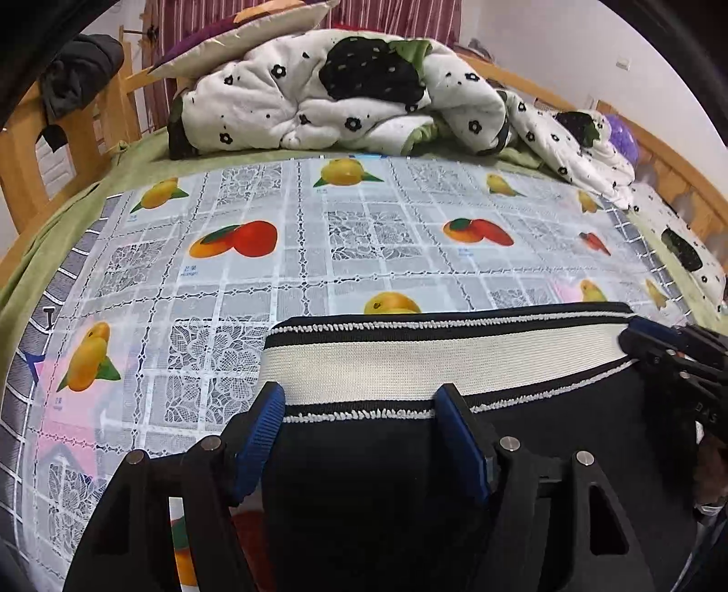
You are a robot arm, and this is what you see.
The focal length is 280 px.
How do the spot at (x=250, y=426) and the spot at (x=238, y=269) compare, which is closer to the camera?
Answer: spot at (x=250, y=426)
From the camera, how far is the spot at (x=306, y=397) (millimetres)? Digits only.
Answer: 101
Checking: how far is the spot at (x=578, y=301) from my camera right now (millimetres)? Digits only.
Answer: 227
What's the range from the camera to the spot at (x=159, y=160) (millimetres)? Digits only.
Answer: 407
Which is farther away in this picture, the spot at (x=164, y=427) or the spot at (x=368, y=262)?
Answer: spot at (x=368, y=262)
For the log: distance between the spot at (x=368, y=262) and the spot at (x=578, y=301) (millimetres)? Digits only.
Answer: 223
